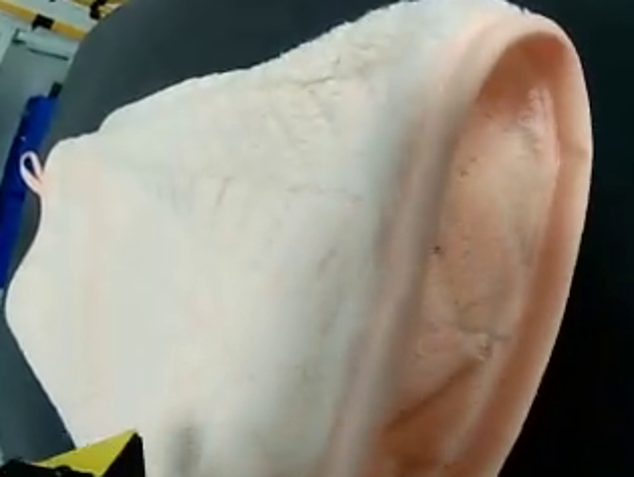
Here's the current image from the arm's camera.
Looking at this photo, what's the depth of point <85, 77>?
17.7 inches.
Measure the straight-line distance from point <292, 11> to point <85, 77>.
15.5 inches.
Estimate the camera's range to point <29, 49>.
59.3 inches.
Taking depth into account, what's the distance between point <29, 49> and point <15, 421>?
72.9 inches.
